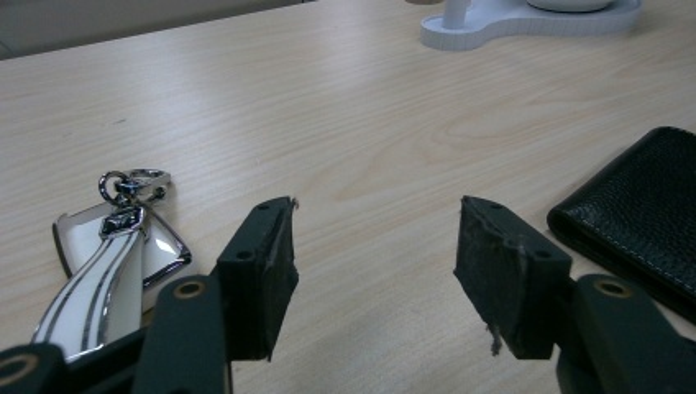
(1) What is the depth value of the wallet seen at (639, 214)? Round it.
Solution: The wallet seen at (639, 214) sits about 15cm away.
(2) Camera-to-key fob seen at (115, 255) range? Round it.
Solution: 13cm or so.
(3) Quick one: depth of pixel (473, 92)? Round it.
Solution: Somewhere near 26cm.
